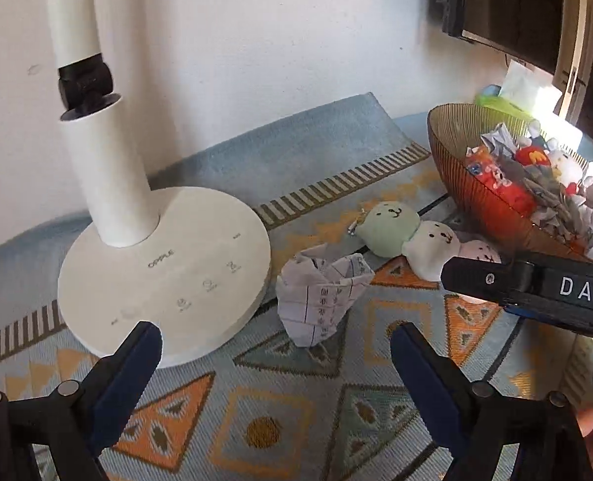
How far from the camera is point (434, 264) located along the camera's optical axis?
188 millimetres

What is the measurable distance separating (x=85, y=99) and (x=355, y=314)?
209 millimetres

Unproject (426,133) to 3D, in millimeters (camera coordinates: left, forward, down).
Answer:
(-192, 398, -155)

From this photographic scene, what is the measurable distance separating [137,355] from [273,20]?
293mm

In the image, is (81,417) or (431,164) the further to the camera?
(431,164)

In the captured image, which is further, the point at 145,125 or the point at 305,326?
the point at 145,125

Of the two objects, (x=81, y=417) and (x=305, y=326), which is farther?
(x=305, y=326)

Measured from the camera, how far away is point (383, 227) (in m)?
0.21

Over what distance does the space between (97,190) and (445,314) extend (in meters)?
0.24

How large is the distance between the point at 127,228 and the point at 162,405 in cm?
12.0

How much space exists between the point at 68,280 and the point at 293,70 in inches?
11.29

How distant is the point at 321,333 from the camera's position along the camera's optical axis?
0.488 ft

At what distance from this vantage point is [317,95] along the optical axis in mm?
325

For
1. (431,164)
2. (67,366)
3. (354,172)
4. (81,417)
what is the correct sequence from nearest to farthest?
1. (81,417)
2. (67,366)
3. (354,172)
4. (431,164)

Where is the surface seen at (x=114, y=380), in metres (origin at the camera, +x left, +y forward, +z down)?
(0.050, 0.068, 0.040)

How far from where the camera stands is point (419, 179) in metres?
0.30

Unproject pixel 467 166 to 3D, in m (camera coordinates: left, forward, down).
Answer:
(-0.151, 0.232, -0.065)

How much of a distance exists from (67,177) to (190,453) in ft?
0.77

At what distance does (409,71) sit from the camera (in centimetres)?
39.2

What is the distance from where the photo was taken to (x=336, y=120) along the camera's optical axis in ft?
1.12

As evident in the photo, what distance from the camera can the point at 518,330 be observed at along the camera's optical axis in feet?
0.57

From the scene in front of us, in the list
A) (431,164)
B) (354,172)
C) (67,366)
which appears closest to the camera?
(67,366)

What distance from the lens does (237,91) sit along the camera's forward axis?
26.6cm
